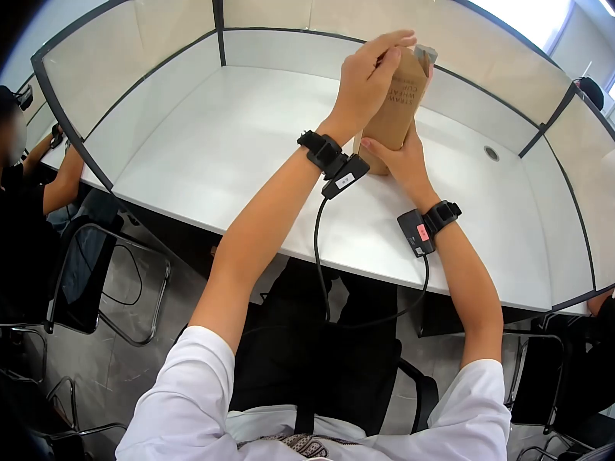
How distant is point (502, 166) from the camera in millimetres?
469

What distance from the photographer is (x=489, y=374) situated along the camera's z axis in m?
0.183

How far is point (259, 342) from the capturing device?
425 mm

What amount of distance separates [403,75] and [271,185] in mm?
211

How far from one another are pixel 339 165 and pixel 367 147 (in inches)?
2.87

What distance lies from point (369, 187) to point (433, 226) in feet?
0.413

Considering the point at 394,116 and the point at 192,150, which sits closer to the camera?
the point at 394,116

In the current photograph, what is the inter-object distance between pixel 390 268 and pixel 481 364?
196 millimetres

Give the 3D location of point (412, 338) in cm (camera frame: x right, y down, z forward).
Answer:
(45.4, 48.2, 88.5)

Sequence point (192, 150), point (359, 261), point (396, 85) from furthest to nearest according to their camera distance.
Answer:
1. point (192, 150)
2. point (359, 261)
3. point (396, 85)

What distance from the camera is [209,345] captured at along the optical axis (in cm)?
20.6

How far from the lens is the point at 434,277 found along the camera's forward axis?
322 mm

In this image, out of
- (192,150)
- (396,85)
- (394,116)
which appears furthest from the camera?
(192,150)

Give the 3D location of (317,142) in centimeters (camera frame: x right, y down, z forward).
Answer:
(1.1, -10.0, 25.5)

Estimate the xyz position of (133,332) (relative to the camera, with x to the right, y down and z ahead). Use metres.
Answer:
(-0.808, 0.464, 0.787)

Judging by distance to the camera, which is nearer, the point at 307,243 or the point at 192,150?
the point at 307,243

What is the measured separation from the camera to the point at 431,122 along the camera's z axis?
1.781 ft

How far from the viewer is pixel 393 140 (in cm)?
31.8

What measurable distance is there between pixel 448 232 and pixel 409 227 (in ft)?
0.214

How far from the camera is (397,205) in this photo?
37.0 centimetres

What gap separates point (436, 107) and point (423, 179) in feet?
1.121

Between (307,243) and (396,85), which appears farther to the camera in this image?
(307,243)

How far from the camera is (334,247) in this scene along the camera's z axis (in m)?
0.340
